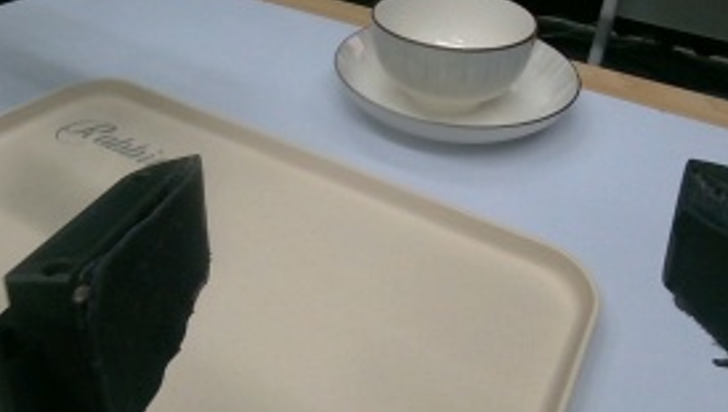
Query: I want the one farther from the camera, point (243,208) or point (182,309).
Result: point (243,208)
Query: How far back from the lens is point (490,65) in millimeters? Just the number.
Result: 358
Query: Would you say point (407,62) sits under 900 mm away from the camera?
Result: yes
Query: Which is the more faraway one, point (702,256) or point (272,235)?
Result: point (272,235)
Query: Point (519,328) is how far from the camera in millimeters? Just the number.
Result: 272
Query: Work out how far point (702,256) is from point (519,328). (Unit: millimeters) Just the number.
Result: 195
Query: Could you work out the distance between point (490,65) and point (407,62) in millimeters? Just the number.
Result: 53
